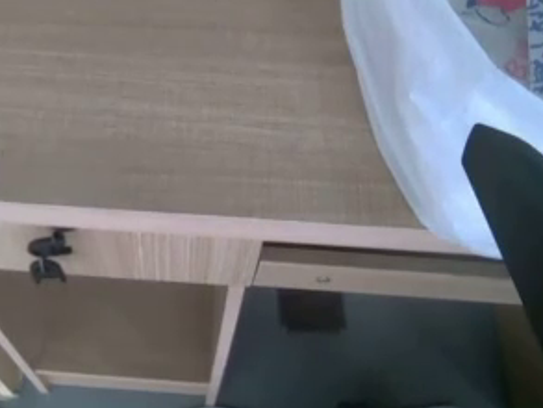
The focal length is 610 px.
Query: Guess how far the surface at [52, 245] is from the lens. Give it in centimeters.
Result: approx. 39.6cm
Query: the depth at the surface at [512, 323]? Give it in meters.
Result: approx. 1.070m
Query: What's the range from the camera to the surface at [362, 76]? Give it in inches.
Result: approx. 16.2in
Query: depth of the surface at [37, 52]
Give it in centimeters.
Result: approx. 41.7cm
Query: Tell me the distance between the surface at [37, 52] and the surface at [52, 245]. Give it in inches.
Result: approx. 5.5in
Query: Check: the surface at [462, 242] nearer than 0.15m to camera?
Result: no
